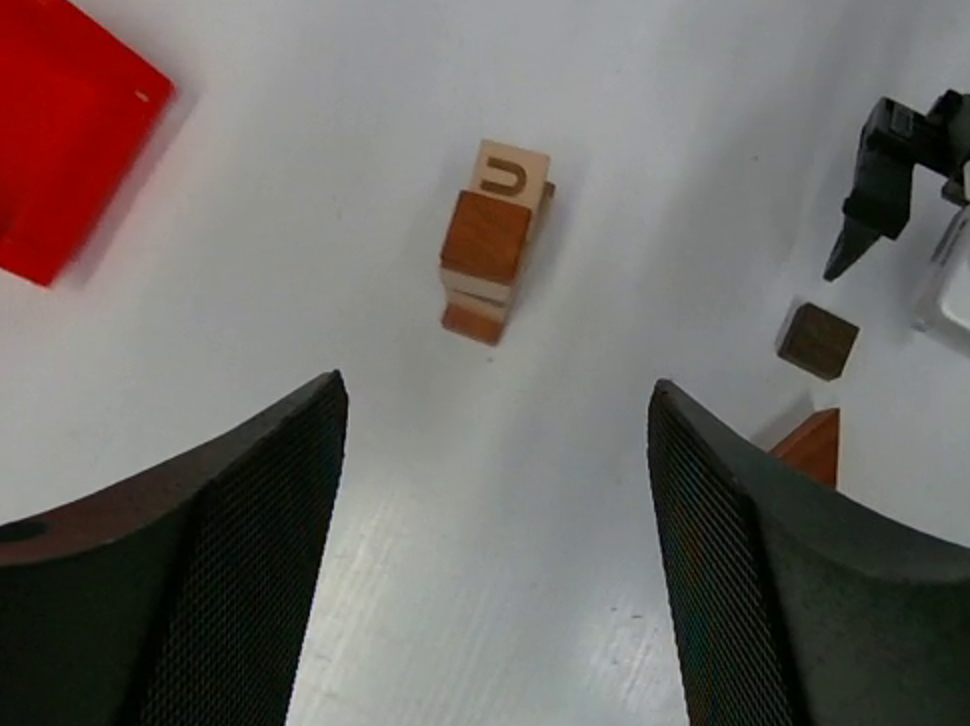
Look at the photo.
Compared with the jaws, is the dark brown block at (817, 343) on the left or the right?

right

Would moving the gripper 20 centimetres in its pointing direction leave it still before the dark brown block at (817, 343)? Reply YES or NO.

NO

